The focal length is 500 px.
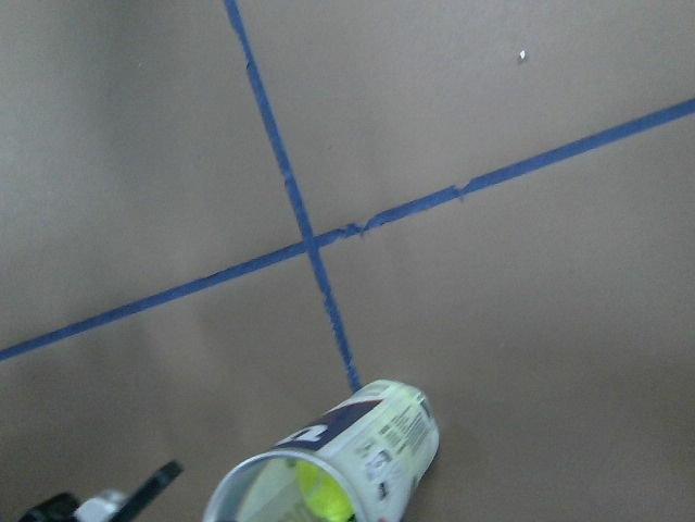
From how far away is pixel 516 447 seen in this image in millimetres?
387

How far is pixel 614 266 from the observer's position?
36.7 cm

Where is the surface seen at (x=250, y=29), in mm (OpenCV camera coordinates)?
(-82, -192, 420)

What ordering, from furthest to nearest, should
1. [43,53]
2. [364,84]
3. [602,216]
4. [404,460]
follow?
[43,53] > [364,84] > [602,216] > [404,460]

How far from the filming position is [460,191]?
0.387 m

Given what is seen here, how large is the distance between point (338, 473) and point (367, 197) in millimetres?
217

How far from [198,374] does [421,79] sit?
0.313 meters

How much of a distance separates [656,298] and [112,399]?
0.465 meters

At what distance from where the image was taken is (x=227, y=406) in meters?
0.439

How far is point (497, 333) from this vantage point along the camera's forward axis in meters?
0.387

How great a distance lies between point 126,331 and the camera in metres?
0.459

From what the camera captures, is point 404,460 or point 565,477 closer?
point 404,460

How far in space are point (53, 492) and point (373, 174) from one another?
43.2 centimetres

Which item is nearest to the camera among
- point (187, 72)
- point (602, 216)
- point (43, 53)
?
point (602, 216)

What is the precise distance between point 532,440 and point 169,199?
1.181 feet

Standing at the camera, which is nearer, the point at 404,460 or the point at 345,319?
the point at 404,460

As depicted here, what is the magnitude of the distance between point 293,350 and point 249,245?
3.83 inches

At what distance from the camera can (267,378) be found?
430 mm

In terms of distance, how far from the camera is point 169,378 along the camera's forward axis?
45.1 centimetres

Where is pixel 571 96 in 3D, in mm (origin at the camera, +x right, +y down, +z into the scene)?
(165, -120, 369)

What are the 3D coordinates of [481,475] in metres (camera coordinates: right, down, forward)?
(0.105, 0.170, 0.394)

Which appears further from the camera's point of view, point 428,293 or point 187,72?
point 187,72

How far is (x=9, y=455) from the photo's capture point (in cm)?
49.4
